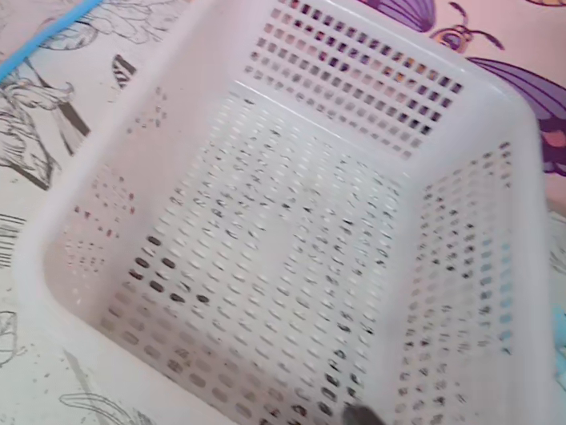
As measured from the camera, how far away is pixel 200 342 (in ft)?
1.19

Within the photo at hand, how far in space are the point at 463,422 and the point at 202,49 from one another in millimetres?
274

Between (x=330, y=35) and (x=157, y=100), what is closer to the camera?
(x=157, y=100)

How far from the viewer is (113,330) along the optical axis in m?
0.34

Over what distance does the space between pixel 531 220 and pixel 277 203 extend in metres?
0.17

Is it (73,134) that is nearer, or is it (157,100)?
(157,100)

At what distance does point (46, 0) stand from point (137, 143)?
0.780 ft

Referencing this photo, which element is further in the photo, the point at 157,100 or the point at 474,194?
the point at 474,194

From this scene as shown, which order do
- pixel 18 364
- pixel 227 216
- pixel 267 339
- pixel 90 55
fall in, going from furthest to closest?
1. pixel 90 55
2. pixel 227 216
3. pixel 267 339
4. pixel 18 364

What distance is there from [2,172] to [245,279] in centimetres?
19.3

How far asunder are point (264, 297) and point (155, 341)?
87 millimetres

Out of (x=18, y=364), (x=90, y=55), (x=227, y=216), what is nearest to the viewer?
(x=18, y=364)

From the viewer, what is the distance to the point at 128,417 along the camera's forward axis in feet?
1.06

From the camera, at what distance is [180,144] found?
1.405 ft

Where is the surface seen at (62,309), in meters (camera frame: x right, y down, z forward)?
(-0.098, 0.041, 0.232)

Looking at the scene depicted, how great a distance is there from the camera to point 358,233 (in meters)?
0.47

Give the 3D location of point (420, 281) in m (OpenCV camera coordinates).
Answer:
(0.094, 0.043, 0.446)

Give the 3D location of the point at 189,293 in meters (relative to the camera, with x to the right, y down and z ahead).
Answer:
(-0.067, 0.050, 0.376)

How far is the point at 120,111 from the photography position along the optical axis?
302 mm

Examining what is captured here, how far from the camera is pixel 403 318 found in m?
0.43

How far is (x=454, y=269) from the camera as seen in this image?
42.4cm

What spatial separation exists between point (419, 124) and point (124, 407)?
0.33 metres

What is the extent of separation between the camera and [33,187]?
0.37 m
